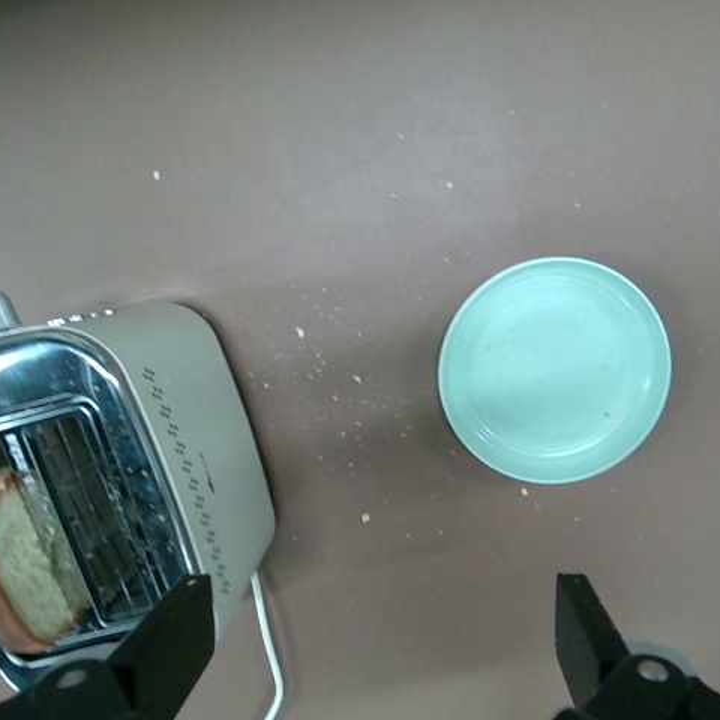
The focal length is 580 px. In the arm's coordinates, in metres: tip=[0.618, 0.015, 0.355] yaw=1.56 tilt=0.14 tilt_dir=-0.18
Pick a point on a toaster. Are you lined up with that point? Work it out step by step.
Toaster: at (113, 408)
Going straight down, the gripper lands at: (421, 343)
Gap right in the image ≈ -0.180 m
Gap up in the image ≈ -0.002 m
Image right, in the arm's axes = (cos(yaw), sin(yaw)) = (cos(1.56), sin(1.56)) = (0.011, 1.000)
Image up, in the arm's axes = (-sin(yaw), cos(yaw)) = (-1.000, 0.011)
Move = gap right × image right + gap up × image up = -0.180 × (0.011, 1.000) + (-0.002) × (-1.000, 0.011) = (0.000, -0.180) m
New position = tip + move = (0.618, 0.015) + (0.000, -0.180) = (0.618, -0.165) m
Distance to move = √(0.000² + (-0.180)²) = 0.180 m
Lined up (within 0.02 m)? 0.180 ≥ 0.02, so no
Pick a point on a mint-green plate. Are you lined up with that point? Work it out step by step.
Mint-green plate: at (557, 359)
Going straight down, the gripper lands at: (421, 343)
Gap right in the image ≈ 0.119 m
Gap up in the image ≈ -0.015 m
Image right, in the arm's axes = (cos(yaw), sin(yaw)) = (cos(1.56), sin(1.56)) = (0.011, 1.000)
Image up, in the arm's axes = (-sin(yaw), cos(yaw)) = (-1.000, 0.011)
Move = gap right × image right + gap up × image up = 0.119 × (0.011, 1.000) + (-0.015) × (-1.000, 0.011) = (0.016, 0.119) m
New position = tip + move = (0.618, 0.015) + (0.016, 0.119) = (0.634, 0.134) m
Distance to move = √(0.016² + 0.119²) = 0.120 m
Lined up (within 0.02 m)? 0.120 ≥ 0.02, so no
